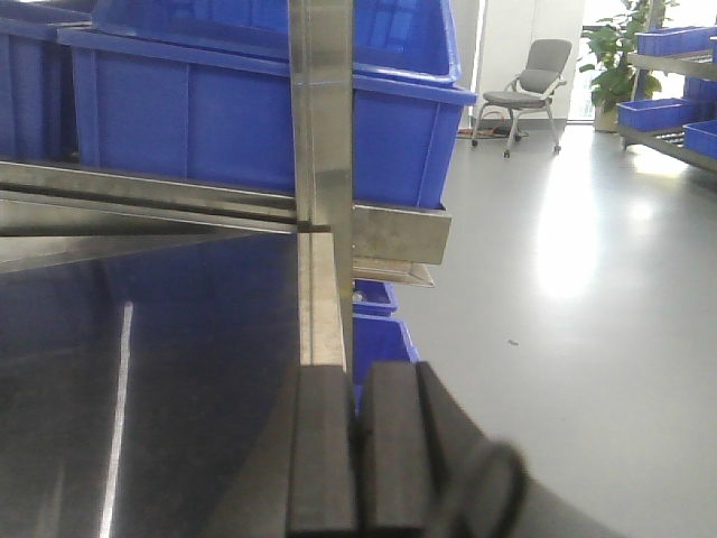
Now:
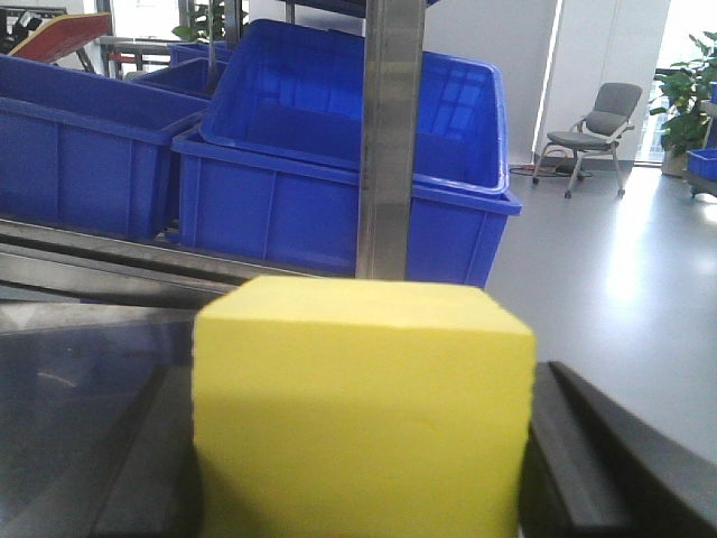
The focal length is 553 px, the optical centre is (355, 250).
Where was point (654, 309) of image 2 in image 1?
[598, 253]
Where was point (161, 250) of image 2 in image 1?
[56, 171]
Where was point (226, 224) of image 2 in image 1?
[136, 136]
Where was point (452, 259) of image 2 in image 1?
[403, 165]
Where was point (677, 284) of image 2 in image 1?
[616, 228]
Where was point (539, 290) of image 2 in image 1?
[486, 244]
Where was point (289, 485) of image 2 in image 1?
out of view
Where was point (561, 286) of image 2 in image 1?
[507, 238]
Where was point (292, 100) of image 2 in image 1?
[211, 16]
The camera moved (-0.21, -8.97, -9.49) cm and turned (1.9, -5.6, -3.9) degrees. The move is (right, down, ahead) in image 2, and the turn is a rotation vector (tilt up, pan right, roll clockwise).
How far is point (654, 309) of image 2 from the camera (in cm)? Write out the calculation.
Same point in image 1: (598, 253)
Lens distortion: small
With the camera's turn undone = (598, 253) rotated by (-1.9, 5.6, 3.9) degrees = (664, 291)
Parallax in y = 291 - 309 = -18 px
Pixels from centre = 291 - 250 = 41 px
Depth = (focal length * move down - pixels from centre * move ahead) / parallax = (553 * (-8.97) - 41 * (-9.49)) / (-18) = (-4960.41 - (-389.09)) / (-18) = -4571.32 / (-18) = 254.0 cm
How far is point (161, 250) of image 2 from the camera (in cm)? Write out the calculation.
Same point in image 1: (56, 171)
Lens distortion: small
With the camera's turn undone = (56, 171) rotated by (-1.9, 5.6, 3.9) degrees = (129, 175)
Parallax in y = 175 - 250 = -75 px
Pixels from centre = 175 - 250 = -75 px
Depth = (focal length * move down - pixels from centre * move ahead) / parallax = (553 * (-8.97) - (-75) * (-9.49)) / (-75) = (-4960.41 - 711.75) / (-75) = -5672.16 / (-75) = 75.6 cm
